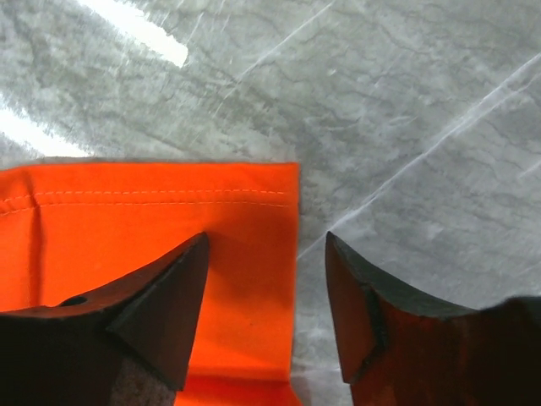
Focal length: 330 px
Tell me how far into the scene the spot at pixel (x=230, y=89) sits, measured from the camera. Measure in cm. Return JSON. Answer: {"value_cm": 13.1}
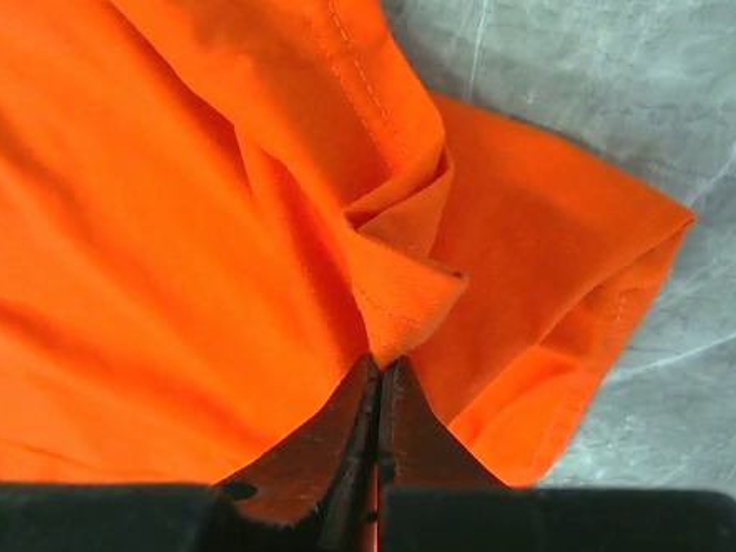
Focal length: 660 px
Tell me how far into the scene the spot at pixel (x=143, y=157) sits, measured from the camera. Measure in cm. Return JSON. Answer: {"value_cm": 21.4}
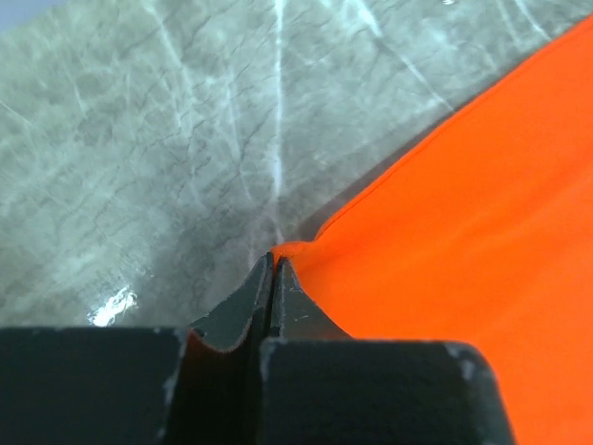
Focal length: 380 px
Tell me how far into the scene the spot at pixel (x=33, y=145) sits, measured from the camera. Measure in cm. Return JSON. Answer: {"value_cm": 15.9}
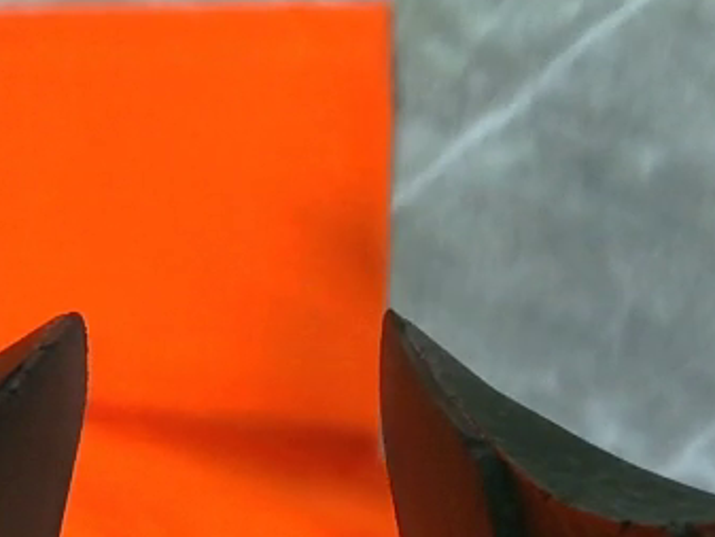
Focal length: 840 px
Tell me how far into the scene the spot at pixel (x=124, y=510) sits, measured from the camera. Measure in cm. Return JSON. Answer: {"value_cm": 24.1}
